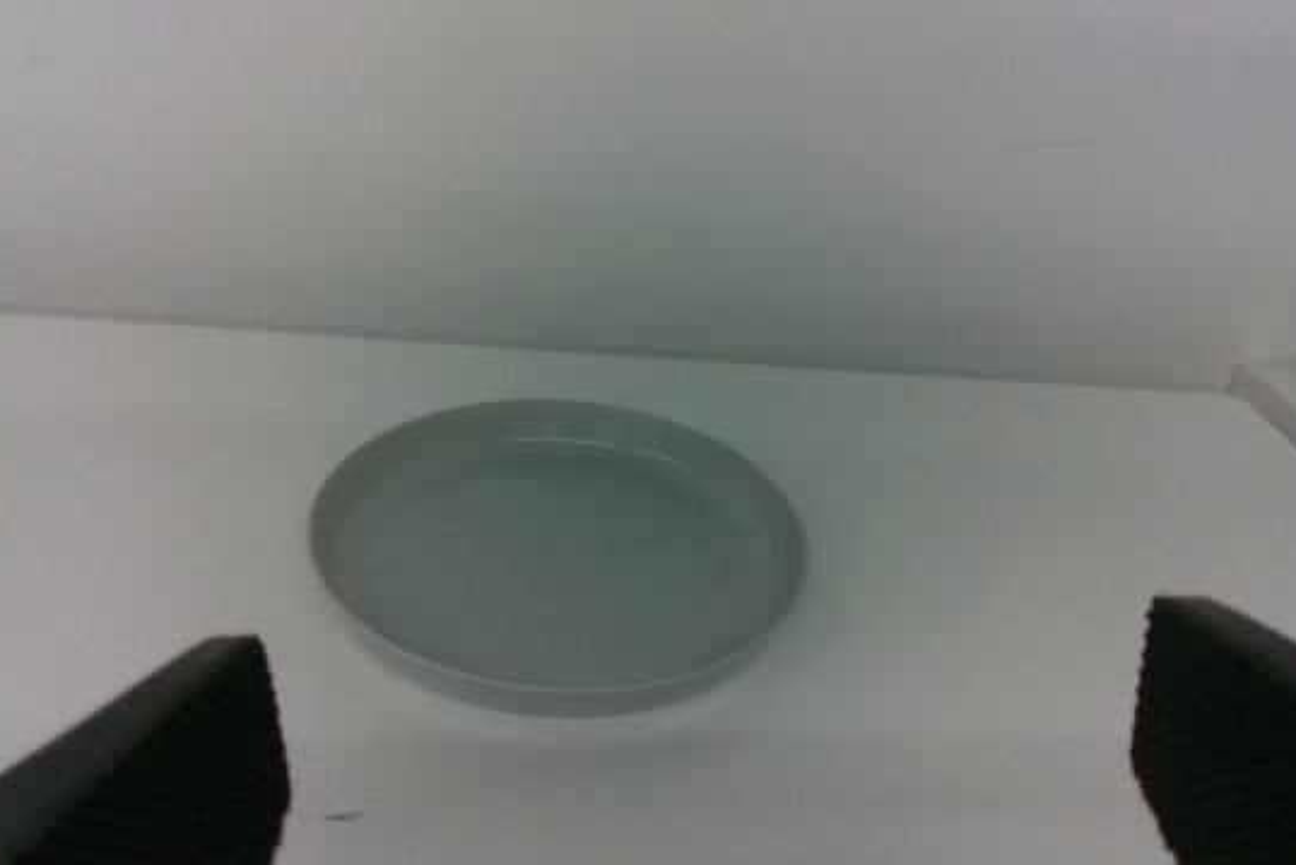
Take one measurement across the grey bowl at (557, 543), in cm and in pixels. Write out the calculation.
True span ≈ 18.6 cm
Edge pixels: (316, 557), (803, 557)
Span in pixels = 803 − 316 = 487 px
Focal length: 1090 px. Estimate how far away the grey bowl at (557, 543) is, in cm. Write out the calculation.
Distance from the camera = focal length × true span / span in pixels = 1090 × 18.6 / 487 = 41.6 cm
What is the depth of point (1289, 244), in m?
0.652
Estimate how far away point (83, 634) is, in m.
0.357
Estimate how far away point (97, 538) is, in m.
0.399
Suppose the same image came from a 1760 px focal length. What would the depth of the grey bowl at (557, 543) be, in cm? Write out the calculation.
Distance from the camera = focal length × true span / span in pixels = 1760 × 18.6 / 487 = 67.2 cm
